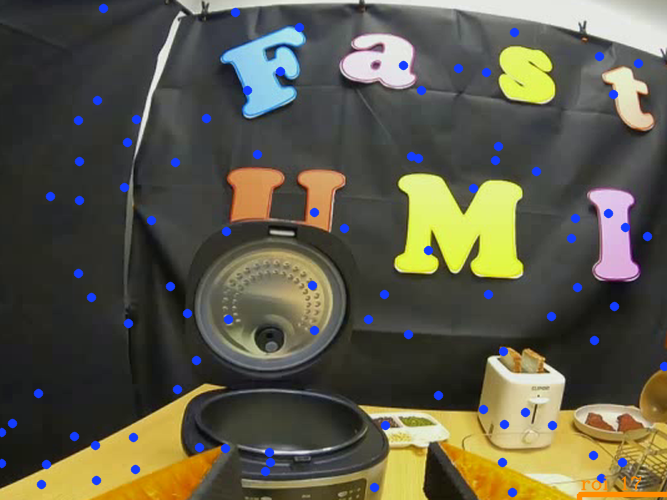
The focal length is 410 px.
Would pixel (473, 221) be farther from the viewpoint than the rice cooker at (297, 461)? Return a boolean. true
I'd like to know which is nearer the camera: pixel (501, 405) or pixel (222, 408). pixel (222, 408)
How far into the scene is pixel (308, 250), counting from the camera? 0.469 m
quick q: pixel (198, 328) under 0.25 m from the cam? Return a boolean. false
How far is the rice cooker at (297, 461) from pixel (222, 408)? 0.165 m
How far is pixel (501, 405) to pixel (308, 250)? 0.432 m
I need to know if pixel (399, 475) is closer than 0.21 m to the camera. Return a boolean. false
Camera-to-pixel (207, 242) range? 0.444 m
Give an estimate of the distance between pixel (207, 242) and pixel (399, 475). 0.444 m
